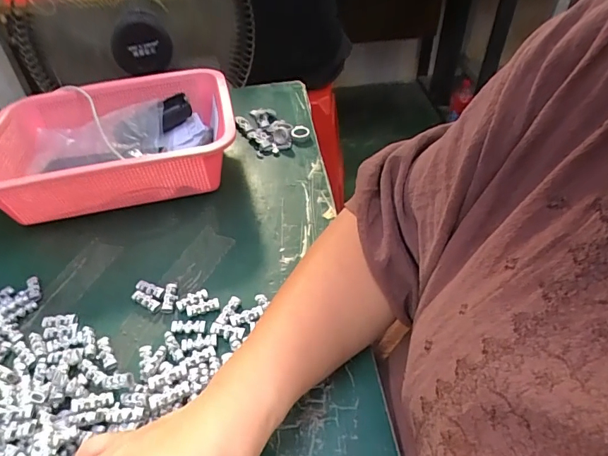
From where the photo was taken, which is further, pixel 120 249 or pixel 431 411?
pixel 120 249

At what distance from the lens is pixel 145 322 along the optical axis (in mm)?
365

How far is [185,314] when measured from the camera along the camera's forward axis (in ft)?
1.204

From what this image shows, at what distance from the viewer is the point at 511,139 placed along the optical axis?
8.65 inches

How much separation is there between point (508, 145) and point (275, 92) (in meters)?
0.522

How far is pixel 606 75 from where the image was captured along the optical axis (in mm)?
190

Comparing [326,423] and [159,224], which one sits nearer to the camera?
[326,423]

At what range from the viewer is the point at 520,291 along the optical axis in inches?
7.80

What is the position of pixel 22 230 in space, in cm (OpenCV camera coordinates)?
(-33.0, 0.3, 45.9)

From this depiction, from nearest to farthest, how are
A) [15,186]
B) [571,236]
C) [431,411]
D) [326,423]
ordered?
1. [571,236]
2. [431,411]
3. [326,423]
4. [15,186]

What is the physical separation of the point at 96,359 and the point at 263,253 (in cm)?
18.1

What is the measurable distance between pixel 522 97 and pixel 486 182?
0.147 feet

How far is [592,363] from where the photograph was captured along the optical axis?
0.562 feet

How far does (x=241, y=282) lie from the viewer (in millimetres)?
392

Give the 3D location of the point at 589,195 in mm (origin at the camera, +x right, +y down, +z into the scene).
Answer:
(121, -14, 187)

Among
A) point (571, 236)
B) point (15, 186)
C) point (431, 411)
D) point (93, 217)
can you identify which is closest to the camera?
point (571, 236)

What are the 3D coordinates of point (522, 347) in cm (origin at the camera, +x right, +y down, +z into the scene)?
(9.5, 5.2, 19.0)

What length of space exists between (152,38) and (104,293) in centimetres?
42.5

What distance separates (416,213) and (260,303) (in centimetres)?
16.0

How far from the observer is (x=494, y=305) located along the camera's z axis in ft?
0.672

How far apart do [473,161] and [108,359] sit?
311 mm

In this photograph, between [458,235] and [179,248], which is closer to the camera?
[458,235]

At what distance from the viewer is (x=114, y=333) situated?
359 mm
